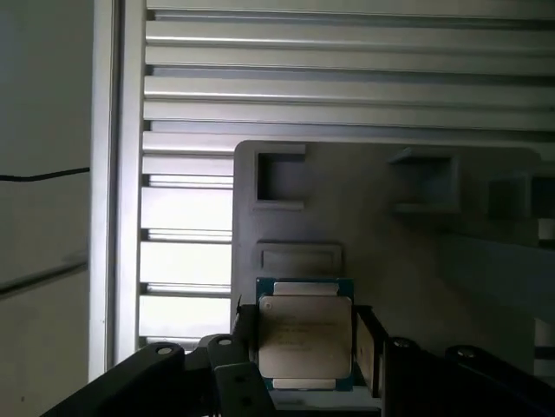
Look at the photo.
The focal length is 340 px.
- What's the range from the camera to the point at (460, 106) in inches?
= 9.7
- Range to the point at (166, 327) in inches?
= 9.9
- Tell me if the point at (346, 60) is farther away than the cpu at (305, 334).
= yep
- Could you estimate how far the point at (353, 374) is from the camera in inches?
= 6.2
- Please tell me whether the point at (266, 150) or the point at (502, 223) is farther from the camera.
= point at (502, 223)
